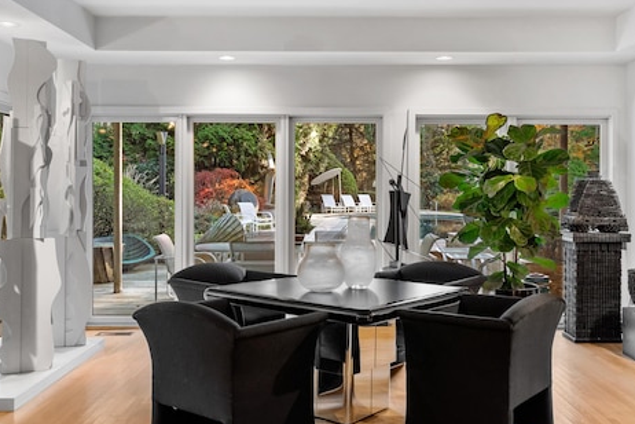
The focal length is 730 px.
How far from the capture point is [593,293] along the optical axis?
19.3 feet

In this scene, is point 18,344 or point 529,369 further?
point 18,344

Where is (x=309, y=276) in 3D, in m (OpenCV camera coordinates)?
(-0.04, 0.34, 3.82)

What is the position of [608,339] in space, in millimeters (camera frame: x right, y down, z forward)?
(2394, 1047, 5926)

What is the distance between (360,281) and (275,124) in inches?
119

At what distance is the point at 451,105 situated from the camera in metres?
6.54

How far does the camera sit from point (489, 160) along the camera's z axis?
4.97 m

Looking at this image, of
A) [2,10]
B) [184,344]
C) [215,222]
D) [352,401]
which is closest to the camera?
[184,344]

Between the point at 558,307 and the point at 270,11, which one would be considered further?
the point at 270,11

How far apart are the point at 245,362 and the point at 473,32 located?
3.90 m

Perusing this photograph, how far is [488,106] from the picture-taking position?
21.4 feet

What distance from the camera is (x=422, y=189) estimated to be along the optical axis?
6681 mm

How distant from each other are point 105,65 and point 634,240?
16.3 ft

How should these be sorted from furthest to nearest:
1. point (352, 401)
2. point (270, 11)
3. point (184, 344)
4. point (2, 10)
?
1. point (270, 11)
2. point (2, 10)
3. point (352, 401)
4. point (184, 344)

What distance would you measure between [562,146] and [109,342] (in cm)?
443

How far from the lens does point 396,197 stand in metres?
6.28

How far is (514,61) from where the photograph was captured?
20.6 ft

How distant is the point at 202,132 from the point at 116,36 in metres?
1.21

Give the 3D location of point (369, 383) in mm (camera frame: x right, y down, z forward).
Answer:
(282, 933, 3963)

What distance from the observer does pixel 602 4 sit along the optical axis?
18.0ft

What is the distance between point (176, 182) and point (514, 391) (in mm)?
4259

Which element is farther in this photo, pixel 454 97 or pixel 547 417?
pixel 454 97

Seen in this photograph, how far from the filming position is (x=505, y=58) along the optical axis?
615 cm
